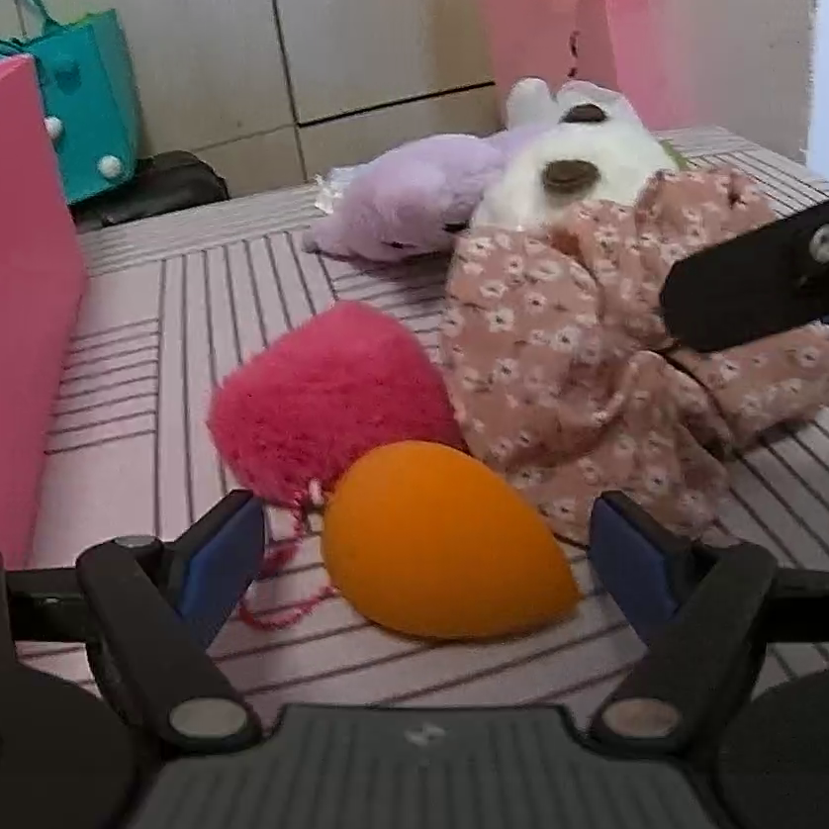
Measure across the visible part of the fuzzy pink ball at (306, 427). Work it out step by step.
Real size ≈ 6.0 cm
Opposite edges: (227, 471), (430, 361)
Size in pixels = √((430 − 227)² + (471 − 361)²) = 231 px
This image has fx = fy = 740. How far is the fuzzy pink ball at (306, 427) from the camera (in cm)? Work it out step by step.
Distance = focal length × real size ÷ size in pixels = 740 × 6.0 ÷ 231 = 19.2 cm
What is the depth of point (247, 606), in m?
0.162
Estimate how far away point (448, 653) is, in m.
0.147
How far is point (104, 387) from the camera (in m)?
0.248
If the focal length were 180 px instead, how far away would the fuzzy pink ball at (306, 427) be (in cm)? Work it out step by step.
Distance = focal length × real size ÷ size in pixels = 180 × 6.0 ÷ 231 = 4.7 cm
